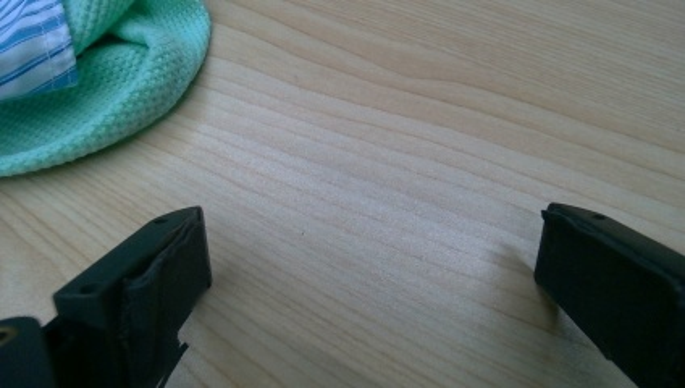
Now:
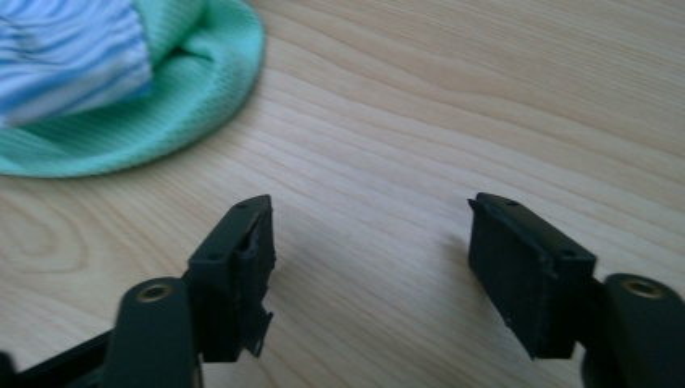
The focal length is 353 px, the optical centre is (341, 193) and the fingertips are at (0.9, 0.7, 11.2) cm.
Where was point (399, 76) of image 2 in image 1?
[356, 64]
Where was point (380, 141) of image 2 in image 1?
[336, 132]
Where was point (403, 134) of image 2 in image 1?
[360, 124]
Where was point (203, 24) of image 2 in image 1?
[140, 9]
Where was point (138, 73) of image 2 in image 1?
[58, 60]
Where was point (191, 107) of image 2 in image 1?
[123, 98]
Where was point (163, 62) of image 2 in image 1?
[91, 48]
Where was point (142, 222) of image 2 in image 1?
[67, 228]
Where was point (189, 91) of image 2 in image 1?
[122, 81]
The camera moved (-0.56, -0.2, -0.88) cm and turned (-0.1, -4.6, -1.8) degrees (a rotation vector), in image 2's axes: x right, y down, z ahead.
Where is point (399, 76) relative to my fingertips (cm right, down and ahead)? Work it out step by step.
Same point in image 1: (356, 64)
Lens distortion: small
Corrected for the turn = (356, 64) rotated by (0.1, 4.6, 1.8) degrees = (389, 63)
Parallax in y = 63 − 76 = -13 px
Pixels from centre = 63 − 193 = -130 px
Depth = (focal length × move down − pixels from centre × move ahead) / parallax = (353 × (-0.2) − (-130) × (-0.88)) / (-13) = (-70.6 − 114.4) / (-13) = -185 / (-13) = 14.2 cm
Right of the camera = (x − centre x) × depth / focal length = (399 − 341) × 14.2 / 353 = 2.3 cm
Down from the camera = (y − centre y) × depth / focal length = (76 − 193) × 14.2 / 353 = -4.7 cm
From the fingertips = (right, down, depth) − fingertips = (2.3, -4.7, 14.2) − (0.9, 0.7, 11.2) = (1.4, -5.4, 3.0) cm
If I closed now, would that point be between the fingertips? no
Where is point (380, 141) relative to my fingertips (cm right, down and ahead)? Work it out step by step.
Same point in image 1: (336, 132)
Lens distortion: small
Corrected for the turn = (336, 132) rotated by (0.1, 4.6, 1.8) degrees = (366, 132)
Parallax in x = 366 − 380 = -14 px
Pixels from centre = 366 − 341 = 25 px
Depth = (focal length × move right − pixels from centre × move ahead) / parallax = (353 × (-0.56) − 25 × (-0.88)) / (-14) = (-197.68 − (-22)) / (-14) = -175.68 / (-14) = 12.5 cm
Right of the camera = (x − centre x) × depth / focal length = (380 − 341) × 12.5 / 353 = 1.4 cm
Down from the camera = (y − centre y) × depth / focal length = (141 − 193) × 12.5 / 353 = -1.8 cm
From the fingertips = (right, down, depth) − fingertips = (1.4, -1.8, 12.5) − (0.9, 0.7, 11.2) = (0.5, -2.5, 1.3) cm
If I closed now, would that point be between the fingertips? no
